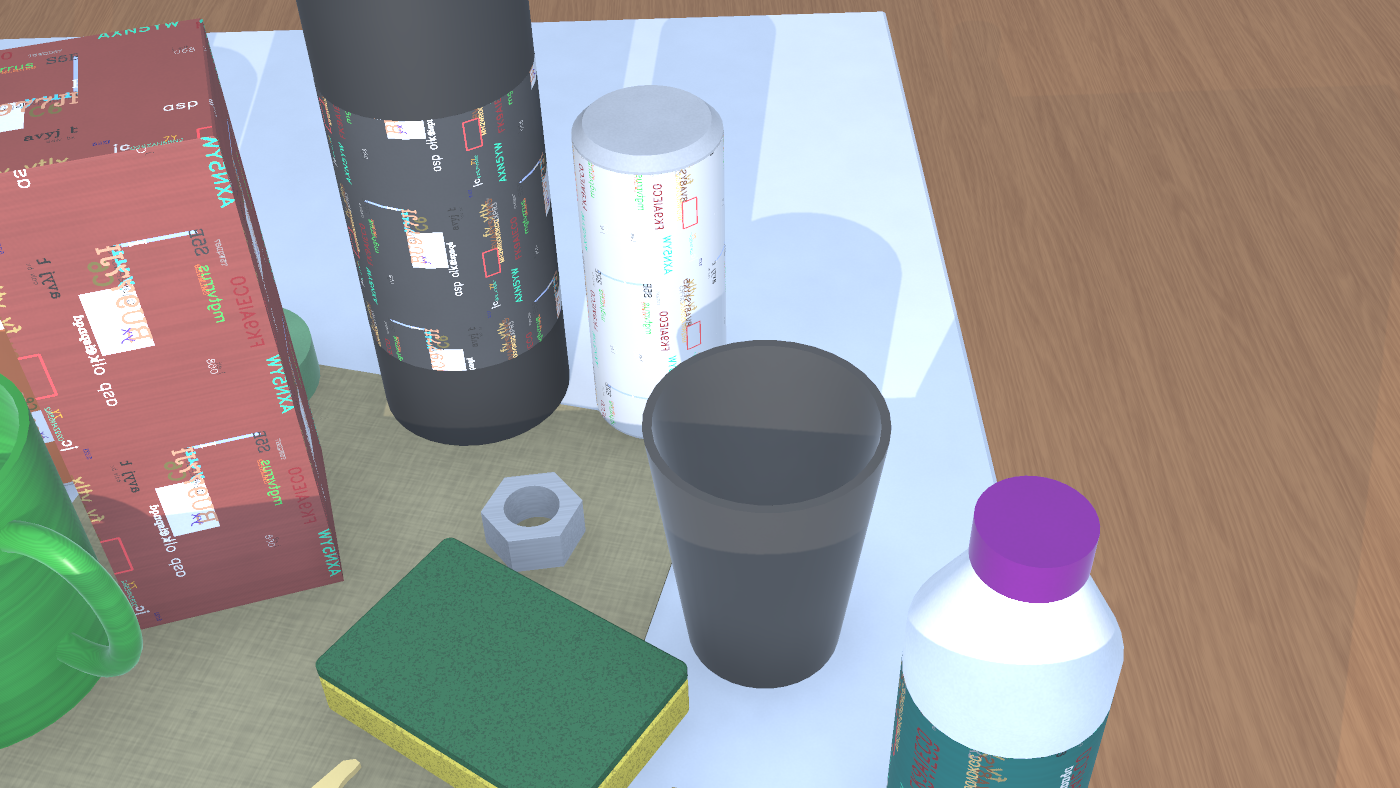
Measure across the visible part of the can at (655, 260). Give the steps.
True size ≈ 5.1 cm
Opposite edges: (584, 267), (724, 254)
Apparent size = √((724 - 584)² + (267 - 254)²) = 141 px
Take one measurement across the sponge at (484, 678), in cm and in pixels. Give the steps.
True size ≈ 10.6 cm
Opposite edges: (365, 614), (644, 765)
Apparent size = √((644 - 365)² + (765 - 614)²) = 317 px
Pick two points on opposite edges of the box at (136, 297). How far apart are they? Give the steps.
True size ≈ 20.0 cm
Opposite edges: (65, 40), (223, 609)
Apparent size = √((223 - 65)² + (609 - 40)²) = 591 px
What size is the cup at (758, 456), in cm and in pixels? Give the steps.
True size ≈ 11.4 cm
Opposite edges: (705, 664), (788, 341)
Apparent size = √((788 - 705)² + (664 - 341)²) = 333 px
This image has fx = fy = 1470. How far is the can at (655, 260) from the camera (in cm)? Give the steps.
Distance from the camera = focal length · true size / apparent size = 1470 · 5.1 / 141 = 53.2 cm
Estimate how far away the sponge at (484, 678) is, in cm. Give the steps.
Distance from the camera = focal length · true size / apparent size = 1470 · 10.6 / 317 = 49.2 cm
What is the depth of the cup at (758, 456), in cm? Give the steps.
Distance from the camera = focal length · true size / apparent size = 1470 · 11.4 / 333 = 50.3 cm
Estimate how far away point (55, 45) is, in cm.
44.4
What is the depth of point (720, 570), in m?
0.449
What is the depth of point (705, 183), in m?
0.507
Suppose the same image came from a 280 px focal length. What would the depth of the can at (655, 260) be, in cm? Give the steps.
Distance from the camera = focal length · true size / apparent size = 280 · 5.1 / 141 = 10.1 cm
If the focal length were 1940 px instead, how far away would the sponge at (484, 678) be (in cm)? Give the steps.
Distance from the camera = focal length · true size / apparent size = 1940 · 10.6 / 317 = 64.9 cm
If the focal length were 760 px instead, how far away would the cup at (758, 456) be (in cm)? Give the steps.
Distance from the camera = focal length · true size / apparent size = 760 · 11.4 / 333 = 26.0 cm
